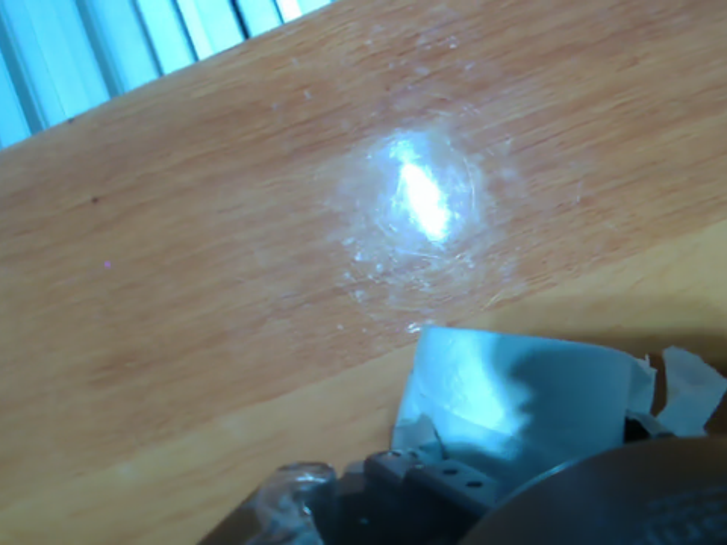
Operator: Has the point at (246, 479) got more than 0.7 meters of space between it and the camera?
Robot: No.
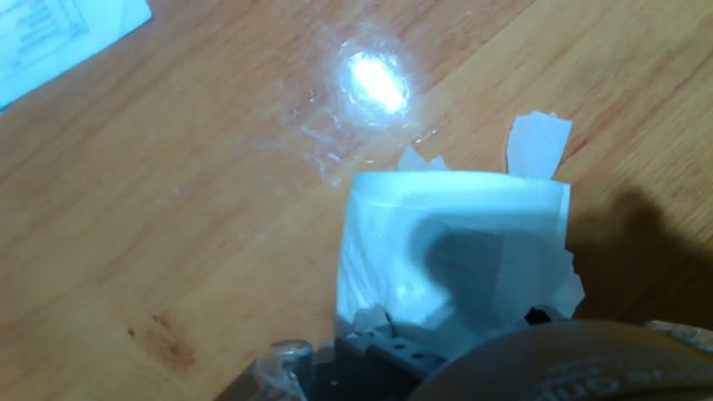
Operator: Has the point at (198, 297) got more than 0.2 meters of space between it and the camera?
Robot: Yes.
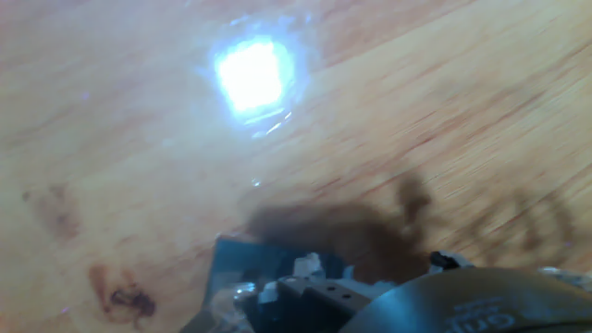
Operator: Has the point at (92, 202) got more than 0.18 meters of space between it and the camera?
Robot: Yes.
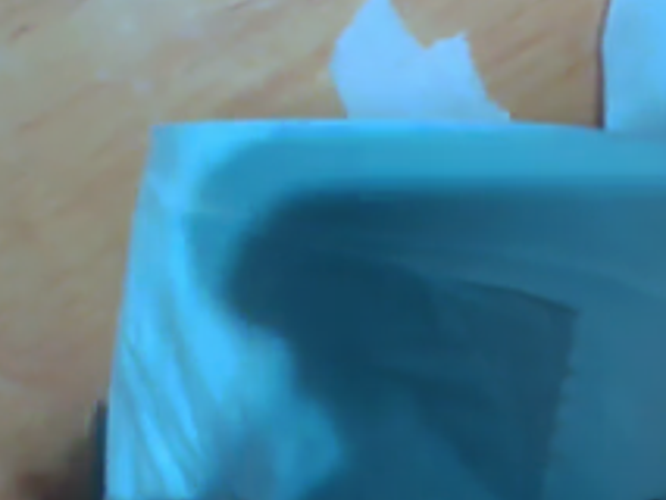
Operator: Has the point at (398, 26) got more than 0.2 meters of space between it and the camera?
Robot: Yes.
